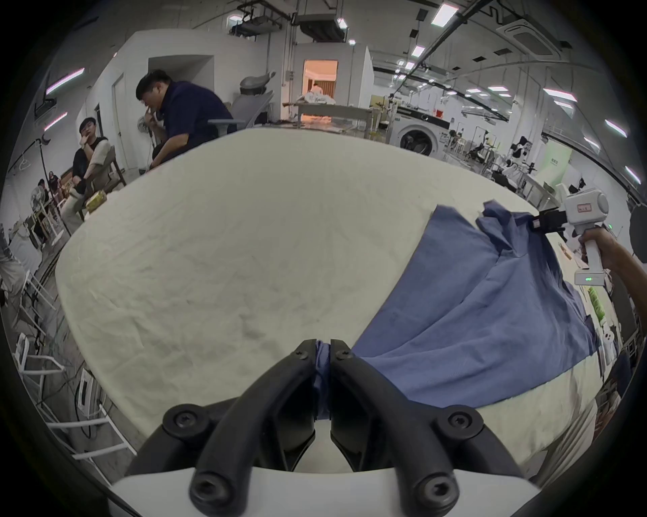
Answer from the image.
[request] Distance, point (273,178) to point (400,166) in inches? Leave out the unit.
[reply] 16.6
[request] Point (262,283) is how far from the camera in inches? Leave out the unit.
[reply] 7.9
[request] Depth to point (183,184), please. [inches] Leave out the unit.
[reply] 14.1
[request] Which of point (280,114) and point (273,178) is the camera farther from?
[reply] point (280,114)
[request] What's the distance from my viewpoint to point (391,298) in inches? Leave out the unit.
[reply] 7.9
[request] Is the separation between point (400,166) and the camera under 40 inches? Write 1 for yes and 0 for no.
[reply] 1
